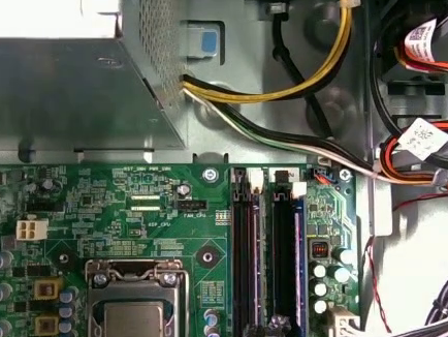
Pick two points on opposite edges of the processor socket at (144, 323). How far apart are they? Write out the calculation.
True size ≈ 4.7 cm
Edges: (89, 325), (181, 323)
Size in pixels = √((181 - 89)² + (325 - 323)²) = 92 px
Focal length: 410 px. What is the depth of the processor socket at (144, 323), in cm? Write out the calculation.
Distance = focal length · true size / size in pixels = 410 · 4.7 / 92 = 20.9 cm
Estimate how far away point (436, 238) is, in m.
0.240
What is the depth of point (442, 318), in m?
0.178
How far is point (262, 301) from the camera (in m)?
0.211
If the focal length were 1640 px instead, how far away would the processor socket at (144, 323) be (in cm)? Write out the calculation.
Distance = focal length · true size / size in pixels = 1640 · 4.7 / 92 = 83.8 cm
